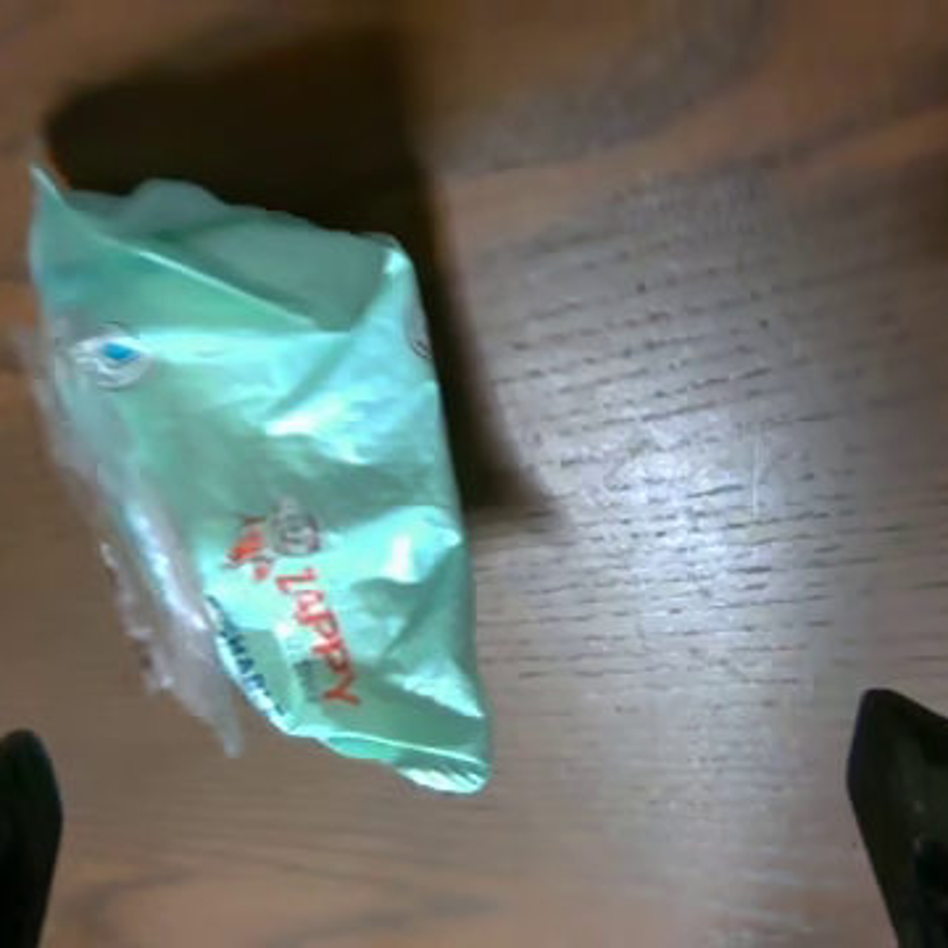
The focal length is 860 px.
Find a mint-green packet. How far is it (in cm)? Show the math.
Position in the image: (238, 391)
Edges: (201, 190), (299, 734)
Apparent size = √((299 - 201)² + (734 - 190)²) = 553 px
Actual size ≈ 9.4 cm
Depth = focal length × actual size / apparent size = 860 × 9.4 / 553 = 14.6 cm
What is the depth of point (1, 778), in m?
0.086
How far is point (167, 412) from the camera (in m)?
0.137
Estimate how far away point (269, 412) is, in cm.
13.5
